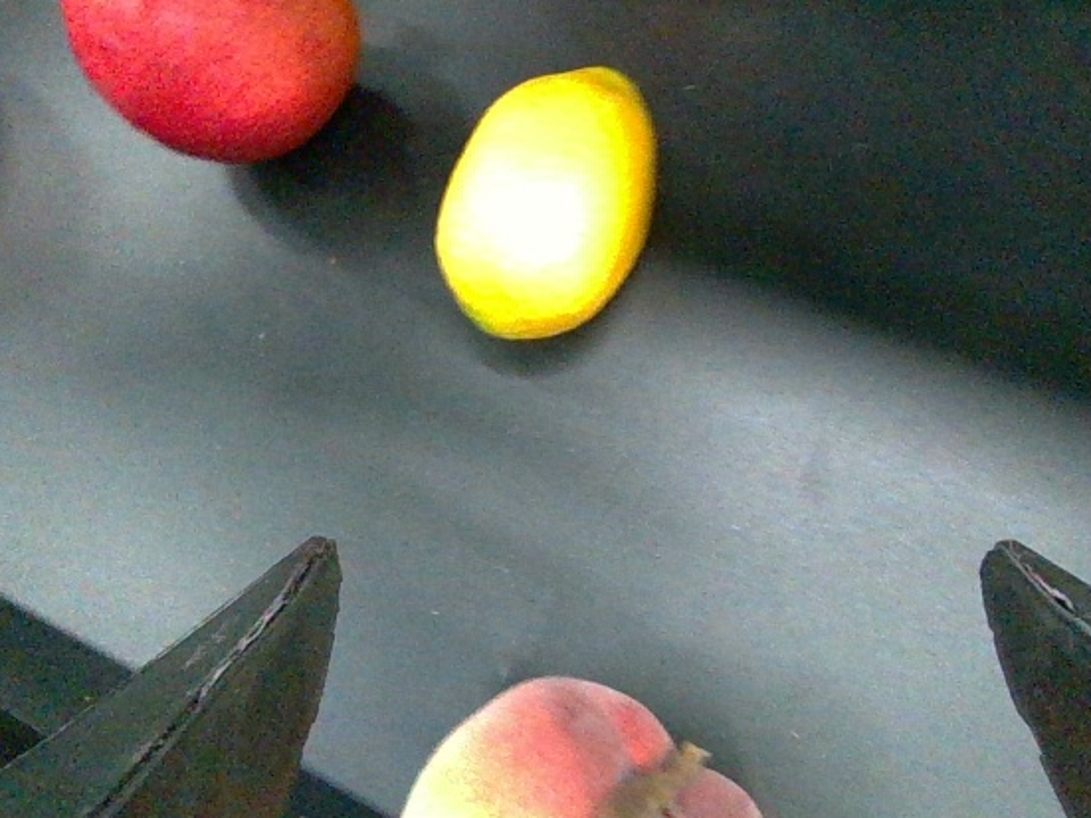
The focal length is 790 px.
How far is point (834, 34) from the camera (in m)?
0.258
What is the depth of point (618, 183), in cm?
20.6
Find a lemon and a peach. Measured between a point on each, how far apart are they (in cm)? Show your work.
Lemon: at (545, 204), depth ≈ 20.2 cm
Peach: at (579, 781), depth ≈ 15.4 cm
Offset across the image ≈ 12.5 cm
Depth offset = 20.2 - 15.4 = 4.8 cm
Distance = sqrt(offset across the image^2 + depth offset^2) = sqrt(12.5^2 + 4.8^2) = 13.4 cm
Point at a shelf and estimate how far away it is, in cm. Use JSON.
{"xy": [909, 401], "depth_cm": 21.8}
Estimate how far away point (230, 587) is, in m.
0.232
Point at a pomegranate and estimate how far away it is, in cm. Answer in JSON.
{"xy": [204, 26], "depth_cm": 21.0}
